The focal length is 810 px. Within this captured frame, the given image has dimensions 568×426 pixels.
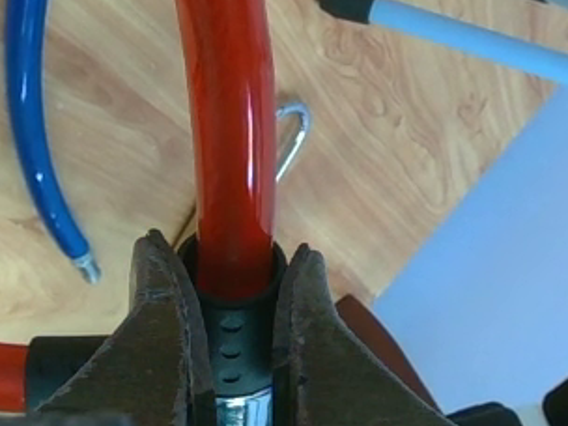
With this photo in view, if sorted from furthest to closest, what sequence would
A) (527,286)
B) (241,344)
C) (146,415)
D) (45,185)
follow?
(527,286) → (45,185) → (241,344) → (146,415)

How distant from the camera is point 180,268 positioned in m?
0.122

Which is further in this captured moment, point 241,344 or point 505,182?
point 505,182

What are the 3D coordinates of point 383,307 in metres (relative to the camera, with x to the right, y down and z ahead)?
(0.104, 0.098, 0.865)

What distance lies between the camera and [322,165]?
51.8 cm

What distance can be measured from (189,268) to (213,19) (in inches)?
1.63

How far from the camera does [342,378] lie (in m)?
0.088

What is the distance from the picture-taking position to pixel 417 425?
76mm

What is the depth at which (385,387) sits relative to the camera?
0.087 m

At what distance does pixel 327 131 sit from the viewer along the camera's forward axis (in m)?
0.492

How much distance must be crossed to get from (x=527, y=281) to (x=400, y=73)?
38.7 cm

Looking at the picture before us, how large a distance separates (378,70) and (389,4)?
0.370ft

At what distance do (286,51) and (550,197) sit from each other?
20.47 inches

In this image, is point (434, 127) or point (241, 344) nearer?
point (241, 344)

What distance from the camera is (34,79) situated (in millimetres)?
274

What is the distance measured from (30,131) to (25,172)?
0.075 feet

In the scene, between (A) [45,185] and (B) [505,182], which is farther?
(B) [505,182]

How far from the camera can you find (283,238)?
0.547 meters

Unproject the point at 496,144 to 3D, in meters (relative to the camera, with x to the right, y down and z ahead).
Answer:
(0.201, -0.066, 0.776)

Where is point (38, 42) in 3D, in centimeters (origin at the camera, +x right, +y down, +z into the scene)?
(-8.3, -5.7, 26.5)

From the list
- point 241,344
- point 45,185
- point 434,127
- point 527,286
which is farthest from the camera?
point 527,286

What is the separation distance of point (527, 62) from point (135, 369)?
31.0 centimetres

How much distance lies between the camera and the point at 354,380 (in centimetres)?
8.8
